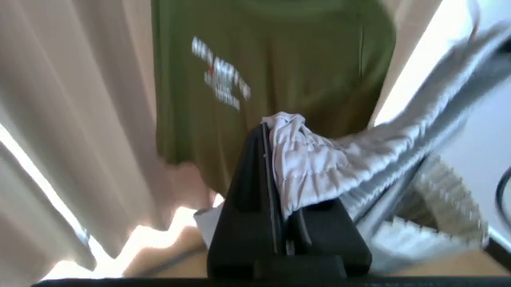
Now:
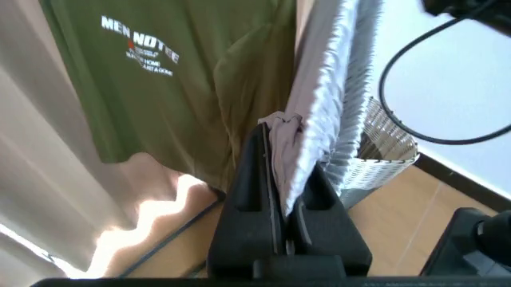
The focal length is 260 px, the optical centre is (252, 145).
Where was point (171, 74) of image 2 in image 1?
[238, 104]
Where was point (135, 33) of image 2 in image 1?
[215, 61]
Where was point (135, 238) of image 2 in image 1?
[163, 242]
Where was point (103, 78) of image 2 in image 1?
[176, 93]
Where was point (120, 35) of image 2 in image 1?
[205, 58]
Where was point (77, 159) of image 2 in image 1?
[133, 158]
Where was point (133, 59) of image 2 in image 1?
[207, 83]
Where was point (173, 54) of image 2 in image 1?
[246, 88]
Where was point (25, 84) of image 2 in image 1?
[111, 86]
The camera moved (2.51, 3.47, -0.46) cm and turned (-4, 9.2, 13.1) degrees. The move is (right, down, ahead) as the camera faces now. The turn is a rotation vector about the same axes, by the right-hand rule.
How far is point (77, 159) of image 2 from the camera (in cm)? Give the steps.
Same point in image 1: (133, 158)
Lens distortion: small
Without the rotation = (133, 158) rotated by (4, -9.2, -13.1) degrees = (84, 174)
Parallax in y = 174 - 159 = 15 px
Pixels from centre = 174 - 145 = 29 px
Depth = (focal length × move down - pixels from centre × move ahead) / parallax = (260 × 3.47 - 29 × (-0.46)) / 15 = (902.2 - (-13.34)) / 15 = 915.54 / 15 = 61.0 cm
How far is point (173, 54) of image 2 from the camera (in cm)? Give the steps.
Same point in image 1: (246, 88)
Lens distortion: small
Without the rotation = (246, 88) rotated by (4, -9.2, -13.1) degrees = (188, 75)
Parallax in y = 75 - 54 = 21 px
Pixels from centre = 75 - 145 = -70 px
Depth = (focal length × move down - pixels from centre × move ahead) / parallax = (260 × 3.47 - (-70) × (-0.46)) / 21 = (902.2 - 32.2) / 21 = 870 / 21 = 41.4 cm
